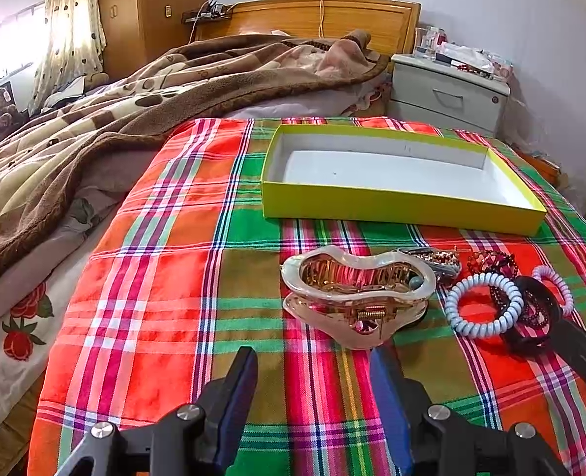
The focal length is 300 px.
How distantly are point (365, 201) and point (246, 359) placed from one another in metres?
0.172

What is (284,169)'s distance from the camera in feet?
1.060

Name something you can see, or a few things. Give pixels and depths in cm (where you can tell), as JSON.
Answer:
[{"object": "brown blanket", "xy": [70, 133], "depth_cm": 64.8}, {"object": "pale blue coil tie", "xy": [483, 303]}, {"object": "empty yellow-green box", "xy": [395, 205], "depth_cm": 24.2}]

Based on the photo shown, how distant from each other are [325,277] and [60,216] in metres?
0.427

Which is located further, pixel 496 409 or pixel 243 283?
pixel 243 283

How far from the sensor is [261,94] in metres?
0.615

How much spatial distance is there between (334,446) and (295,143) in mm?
323

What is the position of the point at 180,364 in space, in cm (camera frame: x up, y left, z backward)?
(-7.1, 6.6, -15.5)

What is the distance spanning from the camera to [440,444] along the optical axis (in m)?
0.056

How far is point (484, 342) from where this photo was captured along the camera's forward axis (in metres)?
0.158

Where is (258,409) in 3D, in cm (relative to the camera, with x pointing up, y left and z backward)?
(-8.7, 1.9, -13.6)

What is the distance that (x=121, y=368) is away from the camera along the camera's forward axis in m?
0.149

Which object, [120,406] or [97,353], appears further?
[97,353]

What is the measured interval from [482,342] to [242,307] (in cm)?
15.7

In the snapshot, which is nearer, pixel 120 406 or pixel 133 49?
pixel 120 406

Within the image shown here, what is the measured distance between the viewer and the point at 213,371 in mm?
153

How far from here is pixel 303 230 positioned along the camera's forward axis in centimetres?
24.7

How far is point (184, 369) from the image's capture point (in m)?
0.153
